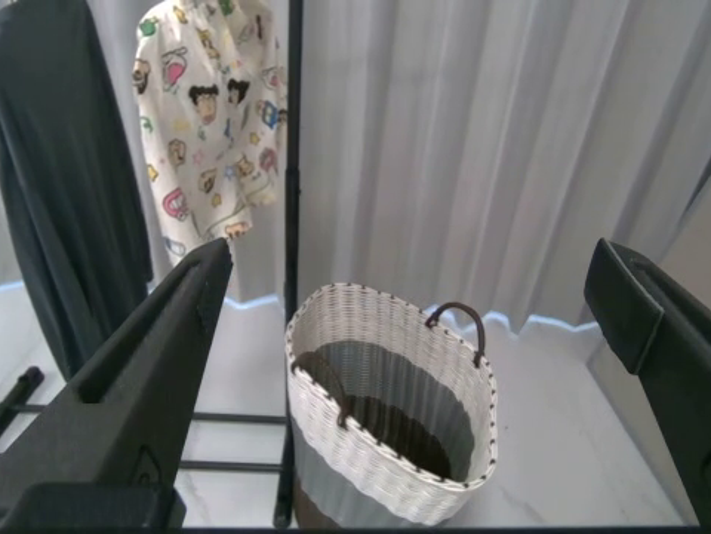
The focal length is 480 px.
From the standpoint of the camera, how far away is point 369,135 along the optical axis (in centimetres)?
132.7

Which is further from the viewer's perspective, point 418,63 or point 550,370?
point 550,370

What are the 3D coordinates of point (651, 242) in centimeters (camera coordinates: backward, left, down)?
(-155.1, -98.9, -8.2)

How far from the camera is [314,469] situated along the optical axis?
0.865m

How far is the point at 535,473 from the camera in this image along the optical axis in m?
1.235

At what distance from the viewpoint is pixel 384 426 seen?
1.129 meters

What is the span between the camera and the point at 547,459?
127.0 cm

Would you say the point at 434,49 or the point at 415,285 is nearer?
the point at 434,49

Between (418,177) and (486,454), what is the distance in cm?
85.8

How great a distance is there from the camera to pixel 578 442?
132.5cm

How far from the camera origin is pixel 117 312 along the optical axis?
75.9cm

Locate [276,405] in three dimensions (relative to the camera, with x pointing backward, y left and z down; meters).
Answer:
(-1.322, 0.216, 0.381)

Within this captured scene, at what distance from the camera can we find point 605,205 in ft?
4.780

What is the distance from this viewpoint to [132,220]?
73.5 centimetres

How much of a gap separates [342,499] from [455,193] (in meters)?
0.922

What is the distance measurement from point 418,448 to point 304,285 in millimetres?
715

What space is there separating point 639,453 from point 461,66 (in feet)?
3.852

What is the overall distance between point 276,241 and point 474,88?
747mm

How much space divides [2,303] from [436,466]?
143.3 centimetres

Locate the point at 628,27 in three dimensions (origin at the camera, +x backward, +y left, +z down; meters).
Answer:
(-1.179, -0.696, -0.610)

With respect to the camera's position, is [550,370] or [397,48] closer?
[397,48]
